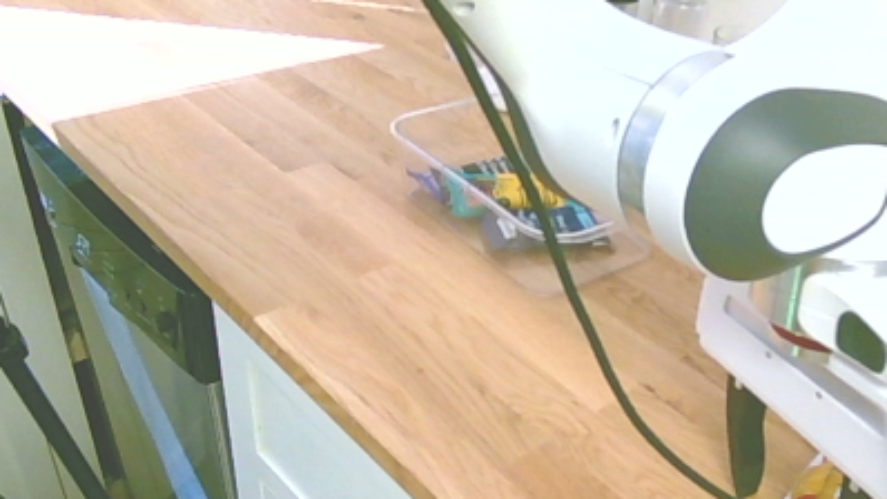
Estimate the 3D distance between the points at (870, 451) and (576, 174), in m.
0.208
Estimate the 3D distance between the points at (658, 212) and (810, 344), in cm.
14.7
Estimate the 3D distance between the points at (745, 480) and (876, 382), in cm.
18.7
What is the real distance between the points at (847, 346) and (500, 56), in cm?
21.7
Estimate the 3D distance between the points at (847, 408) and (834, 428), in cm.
1.8
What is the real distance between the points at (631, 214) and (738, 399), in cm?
22.3
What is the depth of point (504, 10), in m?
0.383
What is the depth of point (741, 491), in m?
0.589
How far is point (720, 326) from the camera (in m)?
0.552
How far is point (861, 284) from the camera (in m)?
0.421
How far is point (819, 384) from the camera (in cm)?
47.3
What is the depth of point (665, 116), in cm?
35.9
